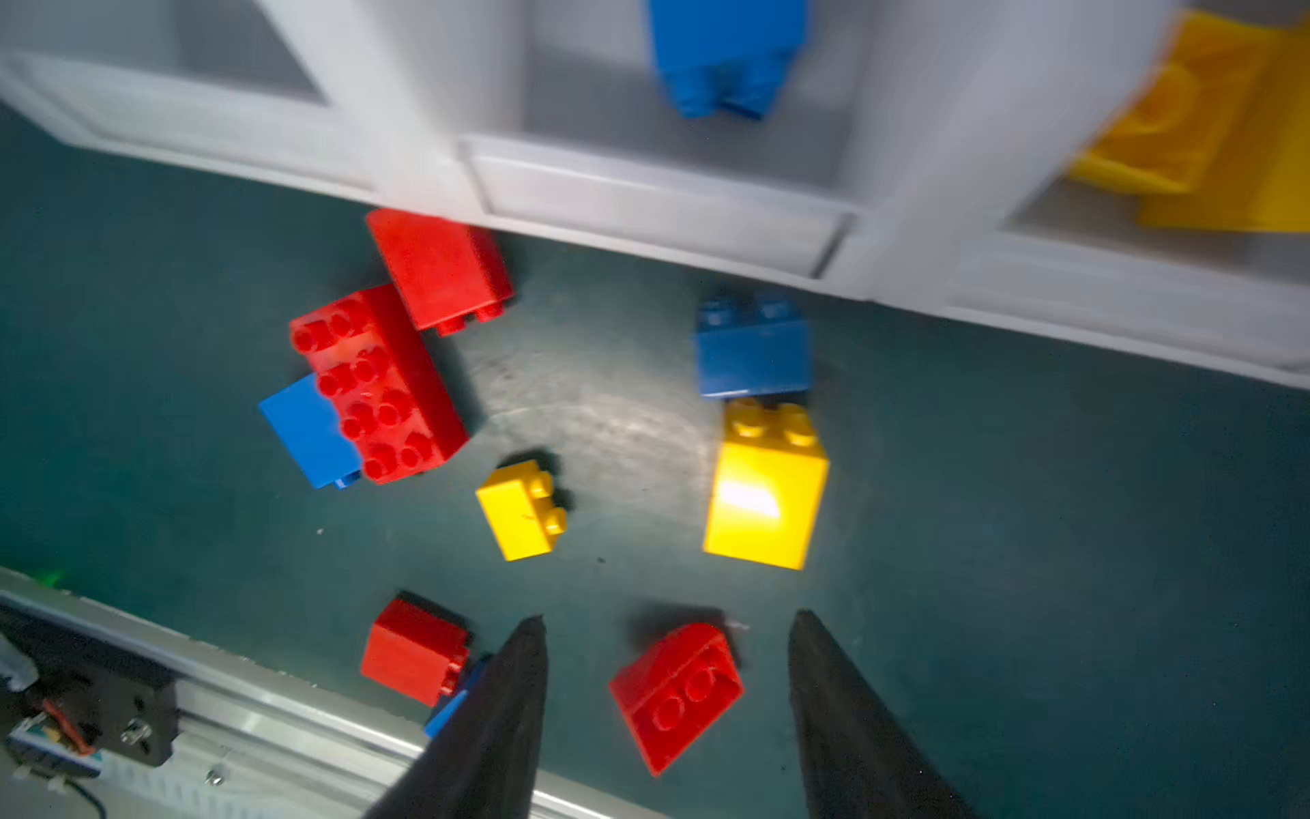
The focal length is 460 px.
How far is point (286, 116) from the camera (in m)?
0.12
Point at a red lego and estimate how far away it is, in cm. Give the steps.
Position in the image: (679, 686)
Edge pixels: (630, 730), (730, 653)
Apparent span = √((730 - 630)² + (730 - 653)²) = 126 px
Physical span ≈ 4.9 cm
Distance from the camera = focal length · physical span / apparent span = 460 · 4.9 / 126 = 17.9 cm
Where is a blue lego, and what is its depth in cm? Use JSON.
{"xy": [297, 411], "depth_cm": 17.5}
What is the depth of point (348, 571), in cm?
21.8
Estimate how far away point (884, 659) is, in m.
0.20
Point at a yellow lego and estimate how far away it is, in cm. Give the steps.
Position in the image: (771, 476)
Edge pixels: (716, 474), (822, 491)
Apparent span = √((822 - 716)² + (491 - 474)²) = 107 px
Physical span ≈ 3.3 cm
Distance from the camera = focal length · physical span / apparent span = 460 · 3.3 / 107 = 14.2 cm
